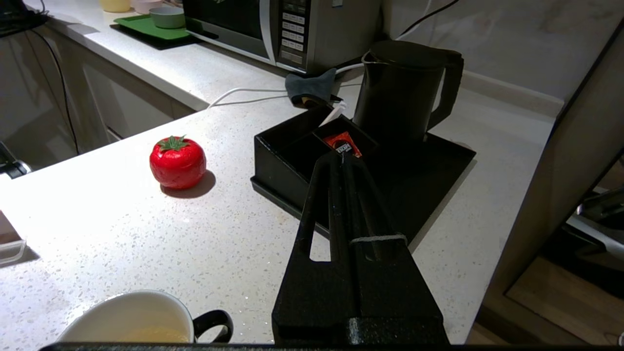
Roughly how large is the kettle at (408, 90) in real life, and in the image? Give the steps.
Real size ≈ 16.3 cm
Endpoints: (400, 145), (415, 43)
Apparent size = √((415 - 400)² + (145 - 43)²) = 103 px
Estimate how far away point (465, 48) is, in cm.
86.3
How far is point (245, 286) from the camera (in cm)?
36.0
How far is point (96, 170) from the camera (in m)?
0.488
